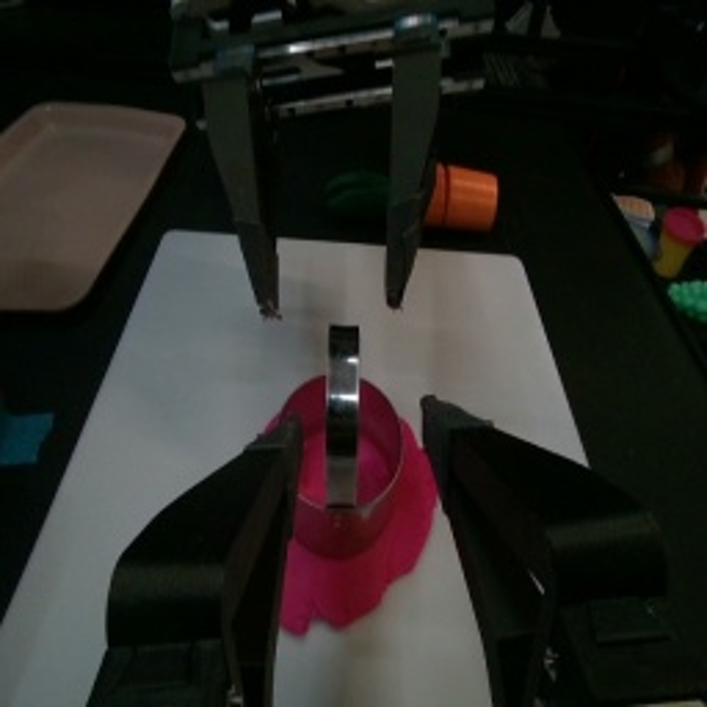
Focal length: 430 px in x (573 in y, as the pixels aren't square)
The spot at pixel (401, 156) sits 173 mm from the camera.
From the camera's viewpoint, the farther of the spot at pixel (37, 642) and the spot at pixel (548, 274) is the spot at pixel (548, 274).
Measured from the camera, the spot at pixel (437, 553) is 207 mm away.
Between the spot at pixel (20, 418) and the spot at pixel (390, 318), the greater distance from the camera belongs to the spot at pixel (390, 318).
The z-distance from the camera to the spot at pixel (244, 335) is 279 mm.
